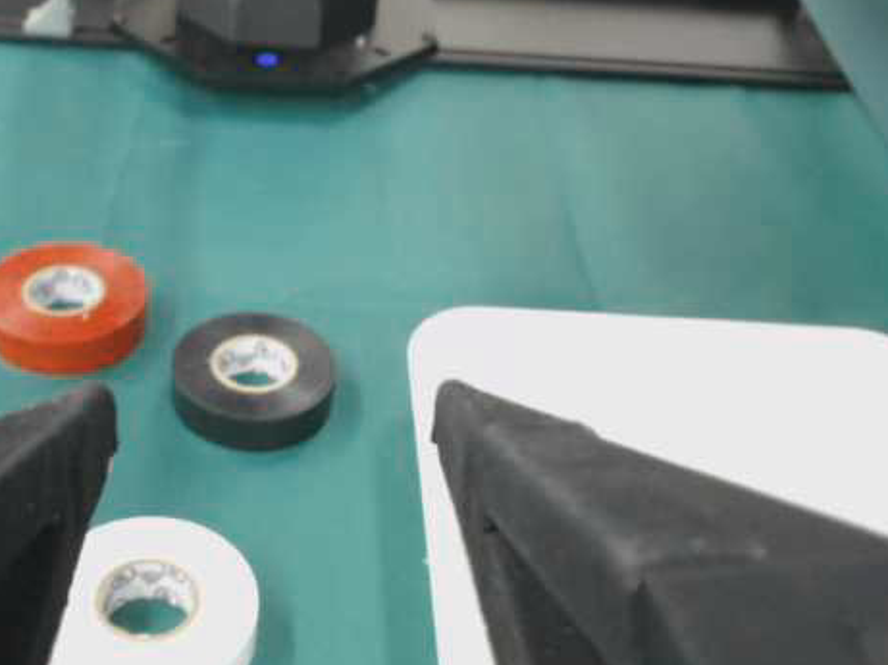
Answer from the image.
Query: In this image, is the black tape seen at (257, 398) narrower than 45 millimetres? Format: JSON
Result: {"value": false}
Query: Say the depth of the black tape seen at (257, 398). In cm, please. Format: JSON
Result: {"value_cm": 51}
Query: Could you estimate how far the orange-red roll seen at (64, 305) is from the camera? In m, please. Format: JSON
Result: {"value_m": 0.56}
